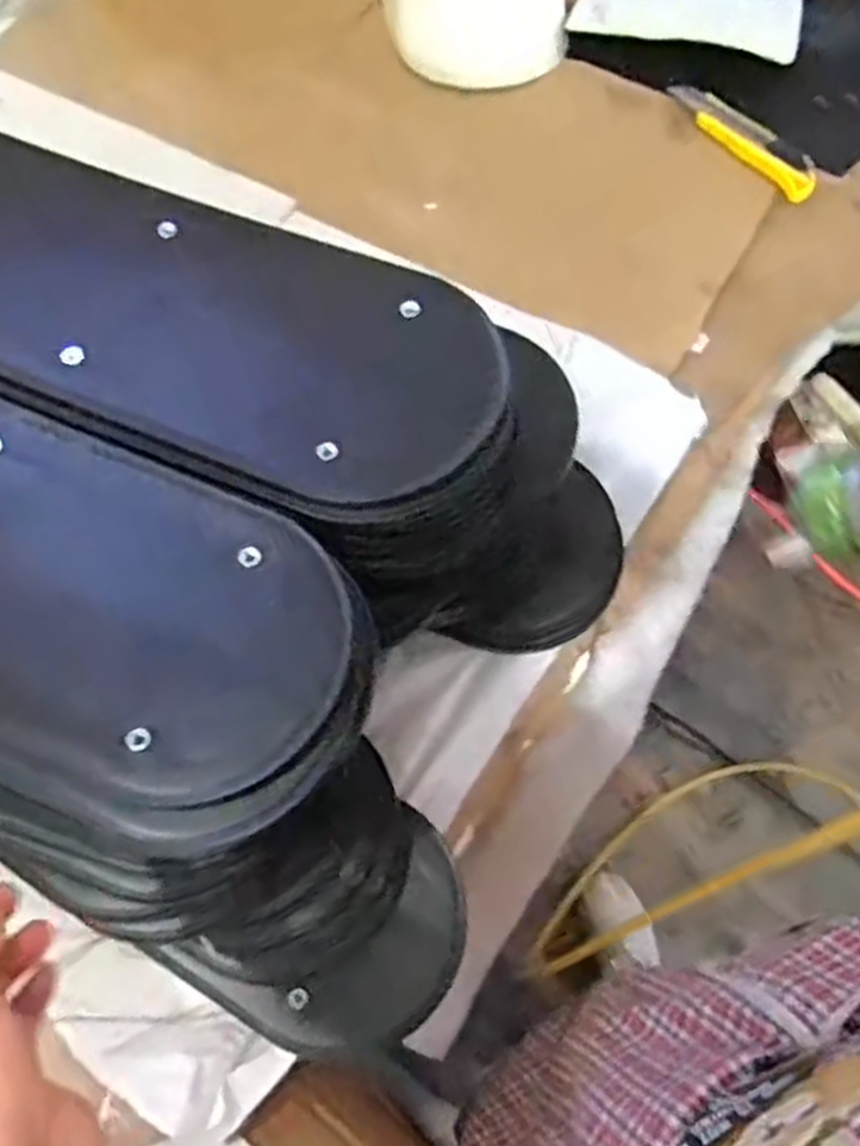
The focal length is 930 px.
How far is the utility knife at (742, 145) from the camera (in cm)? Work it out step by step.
Opposite edges: (677, 86), (812, 195)
Real size across the view ≈ 15.1 cm
Size in pixels = √((812 - 677)² + (195 - 86)²) = 174 px
Depth = focal length × real size / size in pixels = 930 × 15.1 / 174 = 80.7 cm
